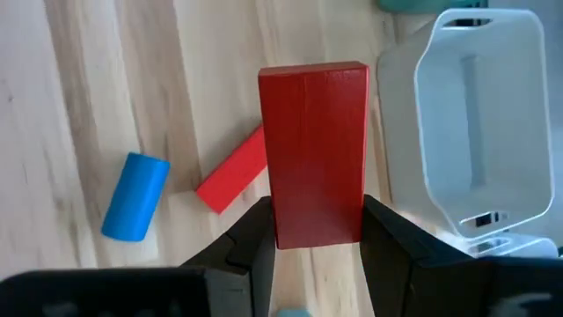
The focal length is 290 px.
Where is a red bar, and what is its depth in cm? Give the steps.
Position in the image: (313, 152)
Endpoints: (267, 159), (365, 151)
Span in the image = √((365 - 267)² + (159 - 151)²) = 98 px
Real span ≈ 2.9 cm
Distance from the camera = focal length × real span / span in the image = 290 × 2.9 / 98 = 8.6 cm
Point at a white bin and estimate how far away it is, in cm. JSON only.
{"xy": [475, 114], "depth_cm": 34.2}
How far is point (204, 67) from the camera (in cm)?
24.6
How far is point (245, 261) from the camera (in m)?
0.06
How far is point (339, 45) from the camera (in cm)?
29.3
